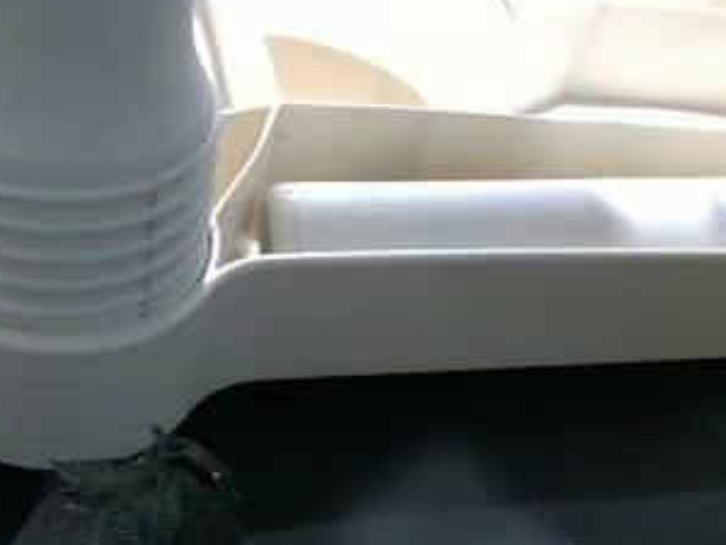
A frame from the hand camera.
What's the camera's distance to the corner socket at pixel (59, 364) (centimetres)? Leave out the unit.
14.0

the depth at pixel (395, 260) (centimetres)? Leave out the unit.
15.8

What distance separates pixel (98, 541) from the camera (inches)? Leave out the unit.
3.0

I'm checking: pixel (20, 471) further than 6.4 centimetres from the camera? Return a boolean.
True

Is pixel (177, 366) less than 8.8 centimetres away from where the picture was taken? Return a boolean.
False

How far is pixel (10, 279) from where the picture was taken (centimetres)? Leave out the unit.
13.2

